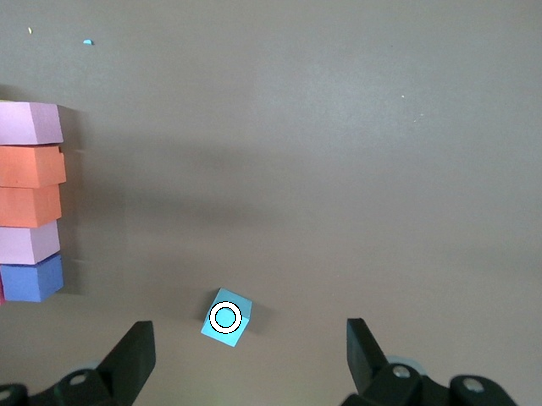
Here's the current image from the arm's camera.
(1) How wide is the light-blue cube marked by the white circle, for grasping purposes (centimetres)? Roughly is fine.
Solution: about 7 centimetres
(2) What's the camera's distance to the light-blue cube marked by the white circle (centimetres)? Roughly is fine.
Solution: about 53 centimetres
